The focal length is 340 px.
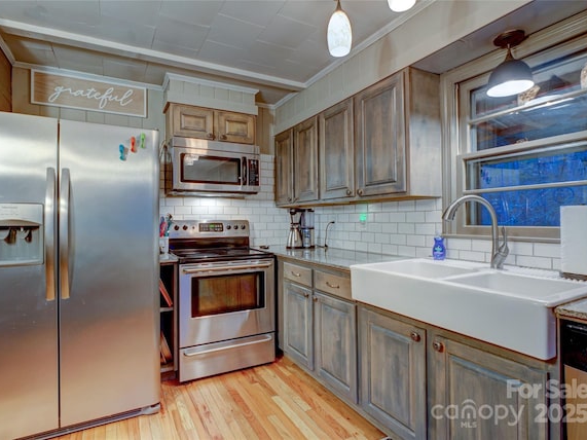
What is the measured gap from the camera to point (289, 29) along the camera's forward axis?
2.22 metres

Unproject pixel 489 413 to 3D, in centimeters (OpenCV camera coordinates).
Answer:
(73, 72, 128)

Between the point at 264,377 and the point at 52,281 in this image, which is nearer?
the point at 52,281

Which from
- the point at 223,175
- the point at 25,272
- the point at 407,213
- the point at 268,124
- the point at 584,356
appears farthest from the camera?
the point at 268,124

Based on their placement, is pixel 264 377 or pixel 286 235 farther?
pixel 286 235

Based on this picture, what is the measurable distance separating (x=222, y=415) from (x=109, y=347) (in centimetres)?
81

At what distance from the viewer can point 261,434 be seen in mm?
1899

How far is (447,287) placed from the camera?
4.53 ft

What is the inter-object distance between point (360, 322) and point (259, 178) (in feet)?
5.80

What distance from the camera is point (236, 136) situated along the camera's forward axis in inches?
122

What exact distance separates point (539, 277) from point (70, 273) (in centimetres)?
240

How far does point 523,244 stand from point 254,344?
1982mm

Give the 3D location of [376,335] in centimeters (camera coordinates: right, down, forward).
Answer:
(45, 62, 183)

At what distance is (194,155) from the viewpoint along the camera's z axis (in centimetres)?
285

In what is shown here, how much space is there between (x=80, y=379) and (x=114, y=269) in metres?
0.66

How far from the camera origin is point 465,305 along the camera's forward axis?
1.31 metres

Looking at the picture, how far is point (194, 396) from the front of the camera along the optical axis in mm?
2315

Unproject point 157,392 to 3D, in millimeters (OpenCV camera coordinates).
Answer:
(-872, 1105, 2139)

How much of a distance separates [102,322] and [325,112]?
7.18ft

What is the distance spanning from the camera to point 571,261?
4.88ft

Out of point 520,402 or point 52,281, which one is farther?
point 52,281

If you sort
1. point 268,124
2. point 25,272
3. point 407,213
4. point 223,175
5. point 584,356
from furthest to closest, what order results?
point 268,124
point 223,175
point 407,213
point 25,272
point 584,356

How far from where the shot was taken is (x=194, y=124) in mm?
2919
